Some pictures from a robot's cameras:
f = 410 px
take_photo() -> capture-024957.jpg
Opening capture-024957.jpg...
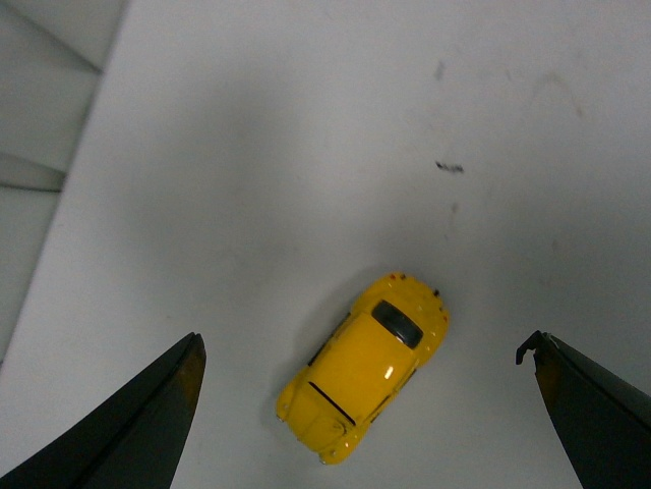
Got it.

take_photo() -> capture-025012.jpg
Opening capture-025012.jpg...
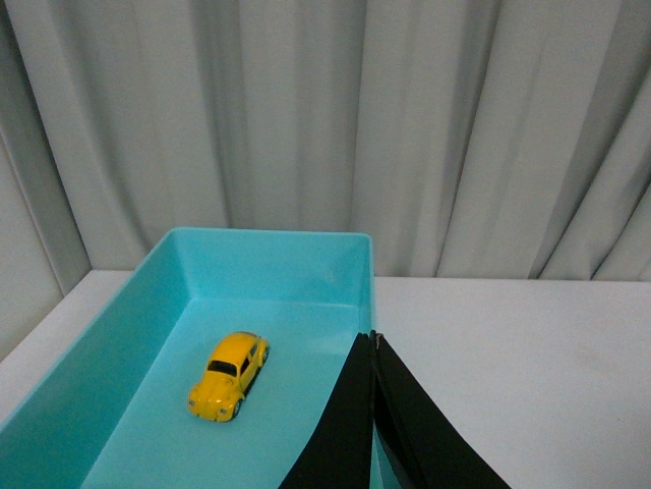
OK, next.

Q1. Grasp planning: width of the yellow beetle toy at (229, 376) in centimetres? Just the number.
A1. 4.5

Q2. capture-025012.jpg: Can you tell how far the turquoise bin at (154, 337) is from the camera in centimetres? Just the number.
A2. 44.1

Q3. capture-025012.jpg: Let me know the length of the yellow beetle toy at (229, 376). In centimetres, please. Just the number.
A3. 9.1

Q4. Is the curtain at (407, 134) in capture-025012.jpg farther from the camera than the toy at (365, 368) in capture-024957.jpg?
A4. yes

